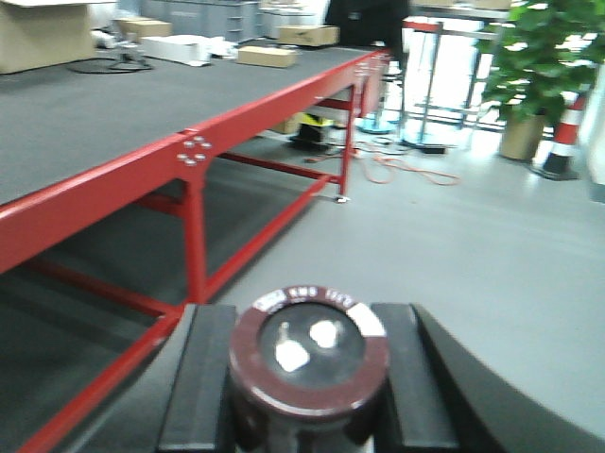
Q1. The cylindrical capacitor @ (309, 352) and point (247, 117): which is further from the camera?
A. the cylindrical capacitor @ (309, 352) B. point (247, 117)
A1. B.

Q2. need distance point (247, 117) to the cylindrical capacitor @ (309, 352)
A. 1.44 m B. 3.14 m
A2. A.

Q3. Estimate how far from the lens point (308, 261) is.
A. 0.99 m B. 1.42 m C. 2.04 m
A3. C.

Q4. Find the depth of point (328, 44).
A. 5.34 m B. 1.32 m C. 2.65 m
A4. C.

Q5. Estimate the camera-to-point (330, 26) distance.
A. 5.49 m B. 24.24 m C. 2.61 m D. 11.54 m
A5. C.

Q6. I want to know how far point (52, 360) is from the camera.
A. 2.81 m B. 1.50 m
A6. B.

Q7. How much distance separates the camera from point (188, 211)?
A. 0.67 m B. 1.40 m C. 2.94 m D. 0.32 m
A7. B.

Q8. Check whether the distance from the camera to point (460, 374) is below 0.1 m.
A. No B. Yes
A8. B.

